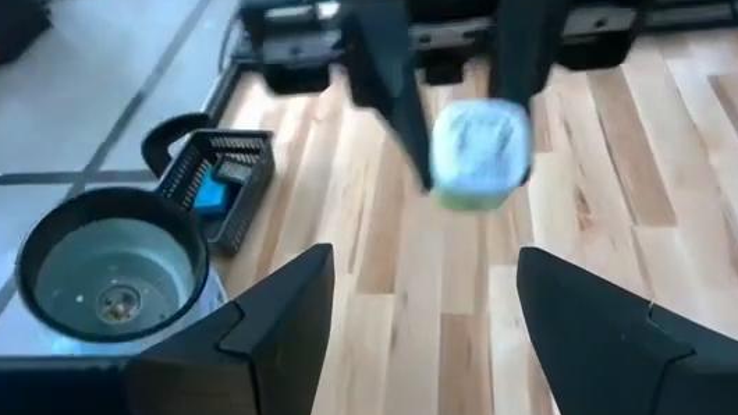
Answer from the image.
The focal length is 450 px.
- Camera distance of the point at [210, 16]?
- 2.76 metres.
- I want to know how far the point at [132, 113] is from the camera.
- 2.28 metres.
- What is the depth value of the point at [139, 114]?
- 2.26 metres.
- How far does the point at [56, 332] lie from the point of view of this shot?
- 0.27 metres.
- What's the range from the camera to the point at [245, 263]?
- 0.50 metres.
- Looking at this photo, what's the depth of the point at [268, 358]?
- 0.07 metres.
